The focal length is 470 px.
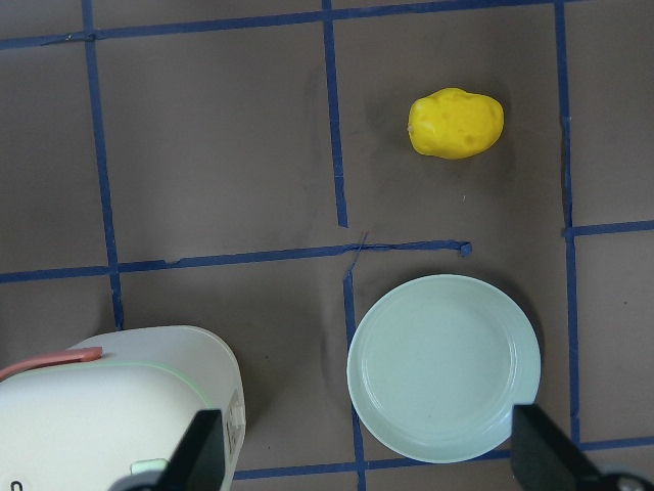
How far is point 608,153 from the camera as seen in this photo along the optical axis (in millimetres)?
493

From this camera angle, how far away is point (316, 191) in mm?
494

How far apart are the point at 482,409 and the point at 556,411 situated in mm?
84

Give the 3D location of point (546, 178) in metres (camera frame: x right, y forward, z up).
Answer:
(0.223, 0.495, 0.067)

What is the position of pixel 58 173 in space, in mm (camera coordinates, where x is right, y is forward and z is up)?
(-286, 490, 72)

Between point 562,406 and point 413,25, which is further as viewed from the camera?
point 562,406

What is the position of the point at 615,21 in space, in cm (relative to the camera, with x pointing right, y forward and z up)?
(29.0, 48.1, 22.6)

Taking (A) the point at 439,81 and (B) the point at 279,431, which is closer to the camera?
(A) the point at 439,81

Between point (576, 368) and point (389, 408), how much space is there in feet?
0.686

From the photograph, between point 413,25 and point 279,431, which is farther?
point 279,431

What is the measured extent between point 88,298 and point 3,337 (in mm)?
104

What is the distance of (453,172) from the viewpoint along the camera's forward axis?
1.619 ft

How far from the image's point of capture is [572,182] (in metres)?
0.495

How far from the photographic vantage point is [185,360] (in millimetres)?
384

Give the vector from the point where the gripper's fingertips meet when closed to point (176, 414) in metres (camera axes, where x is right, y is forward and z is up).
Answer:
(-0.121, 0.173, -0.061)

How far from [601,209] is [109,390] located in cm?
49.1

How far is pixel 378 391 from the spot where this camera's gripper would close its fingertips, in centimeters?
35.8

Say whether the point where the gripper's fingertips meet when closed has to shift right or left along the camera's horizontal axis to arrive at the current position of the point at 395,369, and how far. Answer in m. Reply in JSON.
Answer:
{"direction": "right", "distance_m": 0.056}

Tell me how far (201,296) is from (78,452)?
0.657ft

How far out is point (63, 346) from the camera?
50.8cm

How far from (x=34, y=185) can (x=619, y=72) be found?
24.38 inches

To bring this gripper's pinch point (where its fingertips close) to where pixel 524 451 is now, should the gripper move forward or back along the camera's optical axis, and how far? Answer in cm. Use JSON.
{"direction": "back", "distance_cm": 2.3}

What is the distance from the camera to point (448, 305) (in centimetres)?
49.7

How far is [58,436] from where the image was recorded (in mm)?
328

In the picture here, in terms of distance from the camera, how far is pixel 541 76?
0.485 meters
